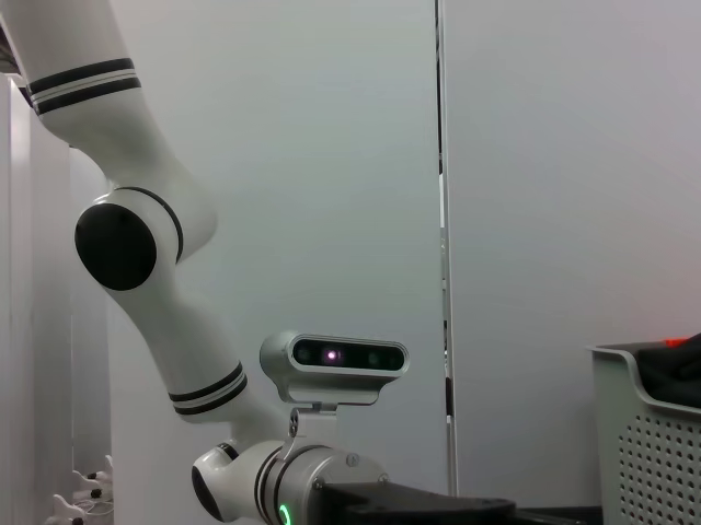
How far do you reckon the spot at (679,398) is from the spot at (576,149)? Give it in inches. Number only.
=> 12.4
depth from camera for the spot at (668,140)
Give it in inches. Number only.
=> 28.6
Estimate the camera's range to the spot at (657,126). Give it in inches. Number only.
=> 28.5
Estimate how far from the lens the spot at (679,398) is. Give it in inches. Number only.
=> 19.5
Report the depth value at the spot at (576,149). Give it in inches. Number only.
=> 28.3
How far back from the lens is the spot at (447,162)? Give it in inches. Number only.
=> 28.2
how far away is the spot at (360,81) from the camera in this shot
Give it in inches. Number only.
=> 28.0
